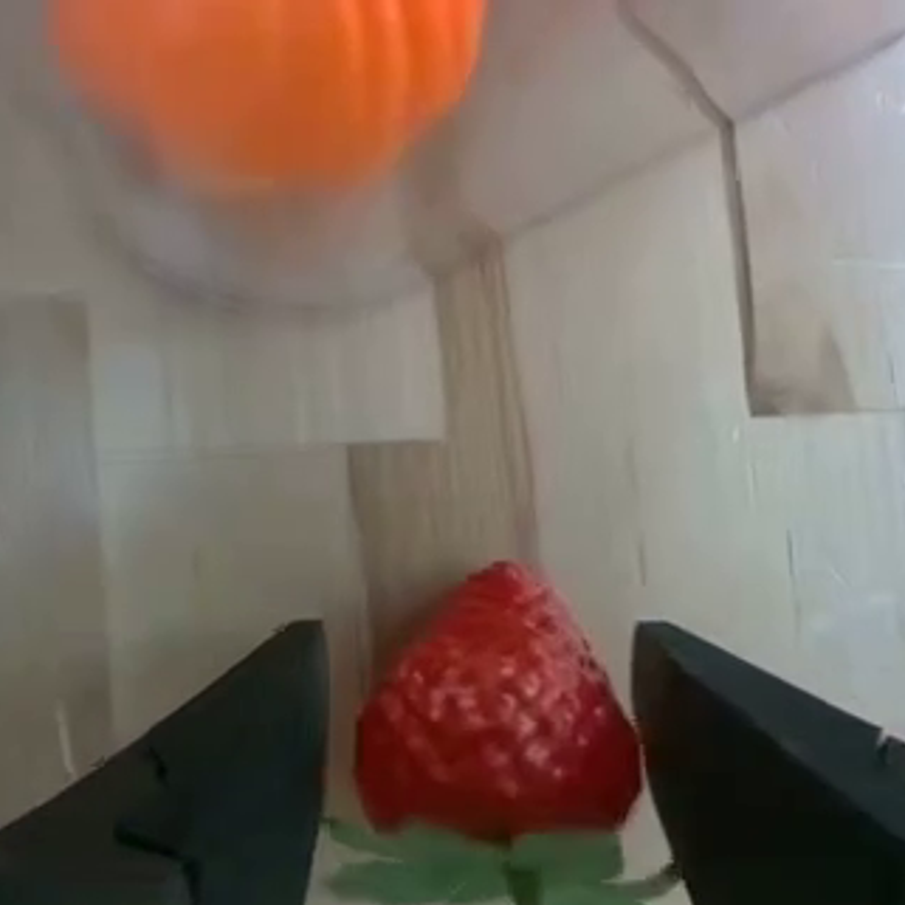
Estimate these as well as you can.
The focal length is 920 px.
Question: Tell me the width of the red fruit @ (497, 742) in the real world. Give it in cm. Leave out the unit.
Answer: 2.7

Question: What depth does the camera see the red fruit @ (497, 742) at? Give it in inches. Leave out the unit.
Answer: 3.6

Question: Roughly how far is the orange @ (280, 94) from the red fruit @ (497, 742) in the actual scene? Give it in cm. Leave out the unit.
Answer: 6.6

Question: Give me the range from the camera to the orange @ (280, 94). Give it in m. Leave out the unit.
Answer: 0.084

